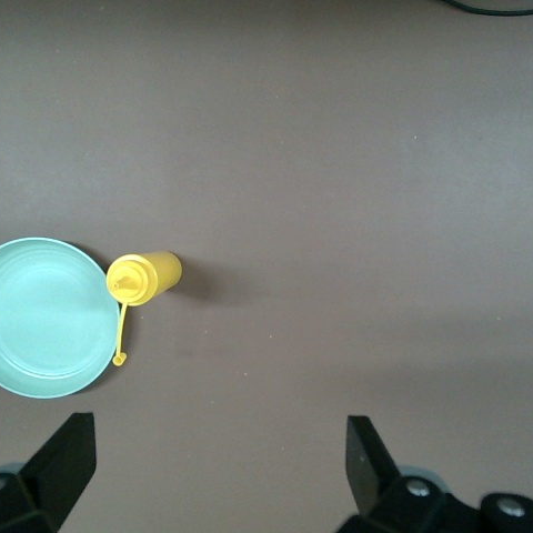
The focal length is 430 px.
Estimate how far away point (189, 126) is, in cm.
51.6
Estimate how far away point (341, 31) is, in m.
0.499
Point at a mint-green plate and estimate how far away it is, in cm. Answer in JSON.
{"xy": [39, 311], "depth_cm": 53.8}
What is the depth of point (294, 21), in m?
0.500
